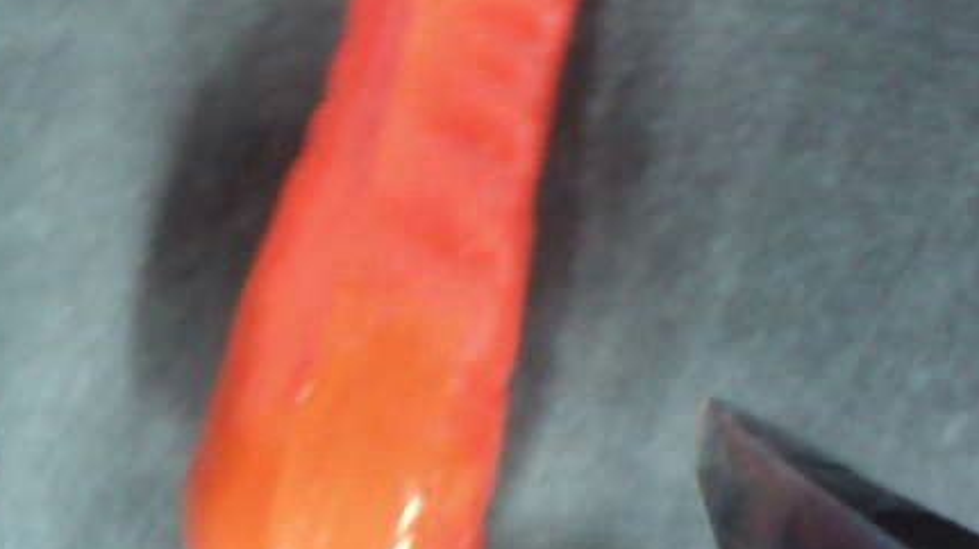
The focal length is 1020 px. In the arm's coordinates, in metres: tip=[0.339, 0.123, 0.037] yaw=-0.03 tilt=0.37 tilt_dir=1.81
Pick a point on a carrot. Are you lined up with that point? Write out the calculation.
Carrot: at (400, 237)
Where the gripper would land: (348, 427)
Gap right in the picture ≈ 0.006 m
Gap up in the picture ≈ 0.025 m
Picture right, in the arm's axes = (cos(yaw), sin(yaw)) = (cos(-0.03), sin(-0.03)) = (1.000, -0.030)
Picture up, in the arm's axes = (-sin(yaw), cos(yaw)) = (0.030, 1.000)
Move = gap right × picture right + gap up × picture up = 0.006 × (1.000, -0.030) + 0.025 × (0.030, 1.000) = (0.007, 0.025) m
New position = tip + move = (0.339, 0.123) + (0.007, 0.025) = (0.346, 0.148) m
Length of the move = √(0.007² + 0.025²) = 0.026 m
Lined up (within 0.02 m)? 0.026 ≥ 0.02, so no
